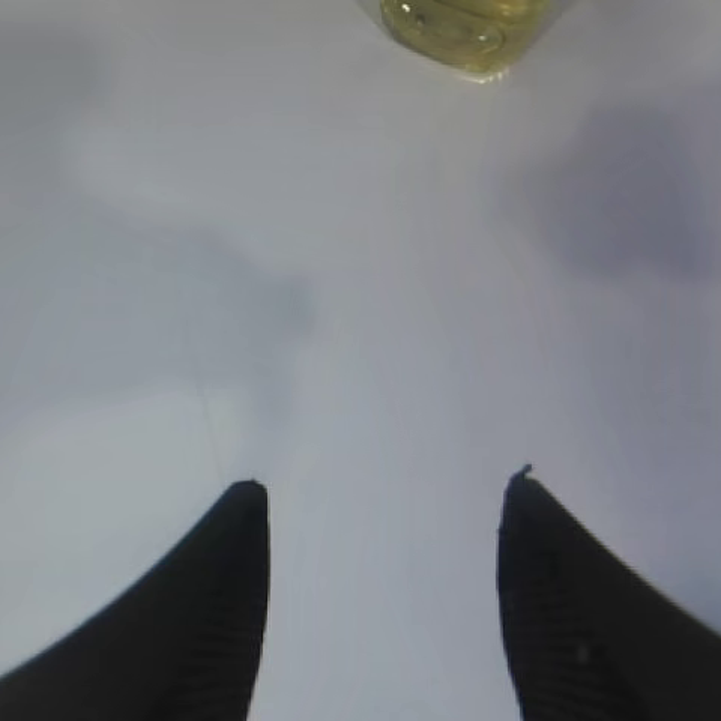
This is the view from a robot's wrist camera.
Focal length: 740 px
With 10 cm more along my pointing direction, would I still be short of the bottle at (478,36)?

yes

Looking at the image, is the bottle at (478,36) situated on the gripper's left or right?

right

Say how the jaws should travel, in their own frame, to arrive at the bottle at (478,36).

3.8 cm to the right / 7.8 cm up / 20.3 cm forward

